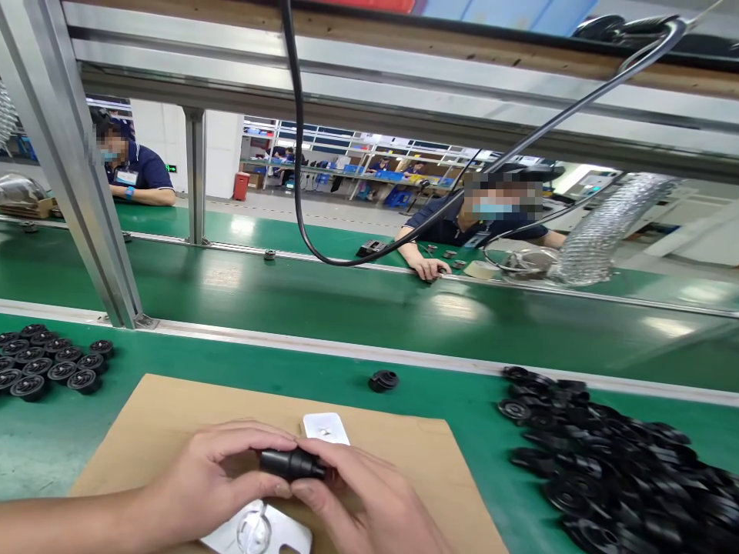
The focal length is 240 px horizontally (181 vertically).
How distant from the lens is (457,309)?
0.922m

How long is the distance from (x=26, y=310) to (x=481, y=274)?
51.70 inches

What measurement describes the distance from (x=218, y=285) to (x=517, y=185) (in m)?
1.133

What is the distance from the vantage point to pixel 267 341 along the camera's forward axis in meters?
0.418

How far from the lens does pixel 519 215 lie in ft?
3.858

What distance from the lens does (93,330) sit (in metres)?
0.274

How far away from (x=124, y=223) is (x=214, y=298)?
0.929 meters

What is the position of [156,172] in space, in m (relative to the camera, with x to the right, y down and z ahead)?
(-0.867, -0.615, 0.763)

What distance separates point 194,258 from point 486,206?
45.89 inches

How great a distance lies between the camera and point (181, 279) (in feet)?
1.542

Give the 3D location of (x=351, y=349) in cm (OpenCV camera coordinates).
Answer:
(-3.4, 18.4, 49.4)

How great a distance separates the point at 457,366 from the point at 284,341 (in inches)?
13.53

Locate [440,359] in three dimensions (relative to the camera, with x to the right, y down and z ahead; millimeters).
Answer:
(125, 215, 582)

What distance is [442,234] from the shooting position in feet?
4.458

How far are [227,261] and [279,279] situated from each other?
0.180 m

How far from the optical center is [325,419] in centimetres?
32.2

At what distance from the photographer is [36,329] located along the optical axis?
200 millimetres

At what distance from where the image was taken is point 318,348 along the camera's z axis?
1.496ft
